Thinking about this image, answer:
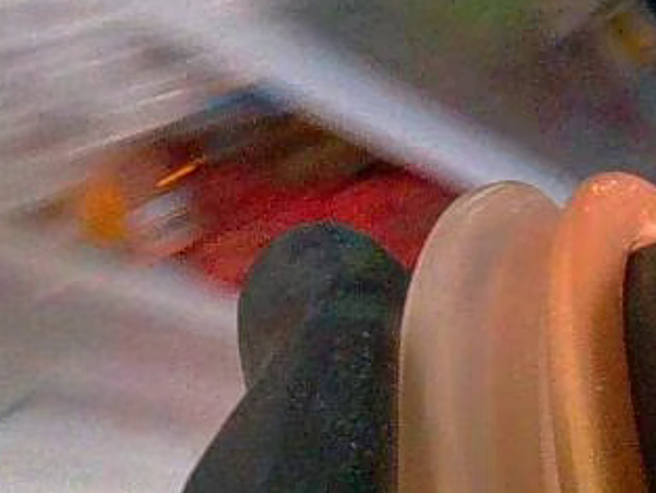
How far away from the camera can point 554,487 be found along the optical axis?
6.7 centimetres

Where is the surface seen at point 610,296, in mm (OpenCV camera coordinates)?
(28, 5, 81)

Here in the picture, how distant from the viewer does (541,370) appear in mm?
74

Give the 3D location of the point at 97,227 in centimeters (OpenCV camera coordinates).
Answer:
(-13.4, -1.1, 52.4)

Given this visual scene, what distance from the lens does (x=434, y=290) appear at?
3.37 inches

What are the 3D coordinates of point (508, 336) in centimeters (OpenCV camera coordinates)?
(1.7, 0.9, 7.9)

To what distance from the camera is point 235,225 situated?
1.845 feet

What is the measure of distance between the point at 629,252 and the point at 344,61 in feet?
1.09

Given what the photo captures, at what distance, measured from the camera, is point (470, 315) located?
0.08 m

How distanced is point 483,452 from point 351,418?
0.046 feet

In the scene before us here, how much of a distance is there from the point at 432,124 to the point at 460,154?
2.3 centimetres

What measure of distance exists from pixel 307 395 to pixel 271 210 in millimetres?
498

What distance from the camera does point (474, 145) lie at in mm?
465

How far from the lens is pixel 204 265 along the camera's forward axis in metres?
0.57

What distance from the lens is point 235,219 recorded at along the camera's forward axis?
0.56 meters

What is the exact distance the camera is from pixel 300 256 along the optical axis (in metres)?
0.10

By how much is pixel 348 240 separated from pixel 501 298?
25 mm
